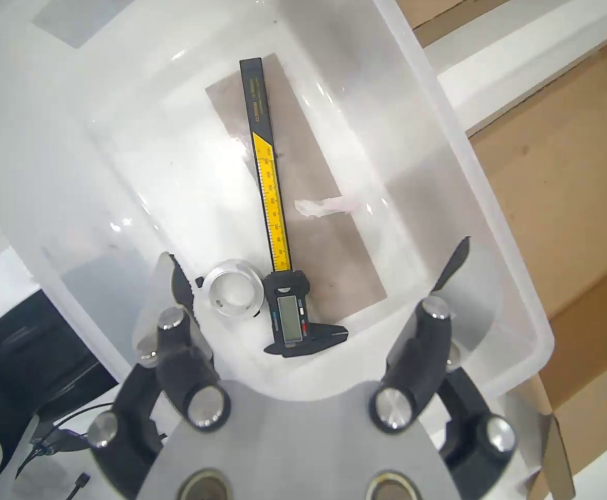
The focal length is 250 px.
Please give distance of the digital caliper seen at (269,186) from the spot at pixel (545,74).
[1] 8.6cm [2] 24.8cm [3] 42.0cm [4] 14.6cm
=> 2
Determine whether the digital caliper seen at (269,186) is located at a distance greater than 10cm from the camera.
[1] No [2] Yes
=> 2
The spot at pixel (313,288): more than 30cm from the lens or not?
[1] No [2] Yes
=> 1
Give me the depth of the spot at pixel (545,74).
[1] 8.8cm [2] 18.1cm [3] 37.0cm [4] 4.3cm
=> 2
